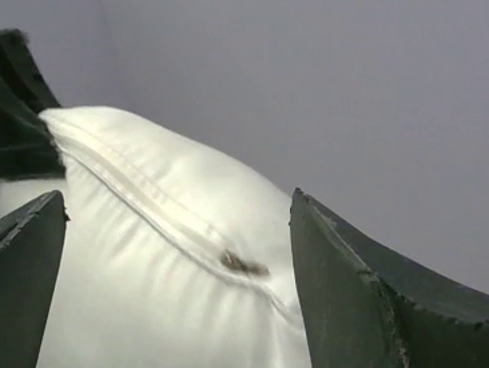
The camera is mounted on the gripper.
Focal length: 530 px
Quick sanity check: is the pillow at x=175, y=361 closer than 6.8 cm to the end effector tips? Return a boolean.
False
